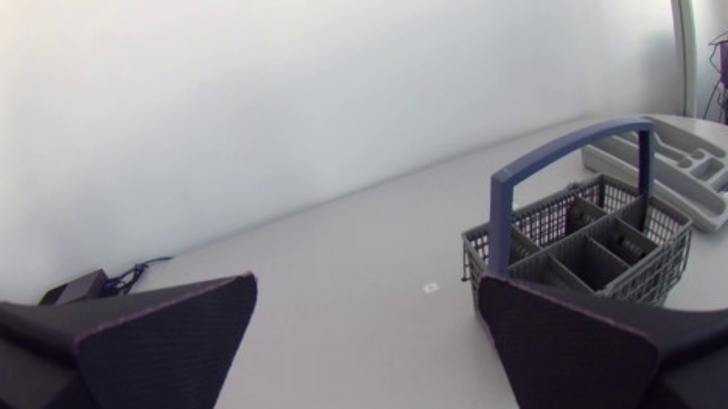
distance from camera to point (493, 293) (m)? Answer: 0.098 meters or so.
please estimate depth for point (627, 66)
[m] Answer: Estimated at 0.862 meters.
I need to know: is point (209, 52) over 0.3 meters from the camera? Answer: yes
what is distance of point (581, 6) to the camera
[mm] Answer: Approximately 752 millimeters.
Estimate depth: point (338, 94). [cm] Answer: It's 71.8 centimeters away.
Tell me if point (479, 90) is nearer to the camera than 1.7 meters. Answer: yes
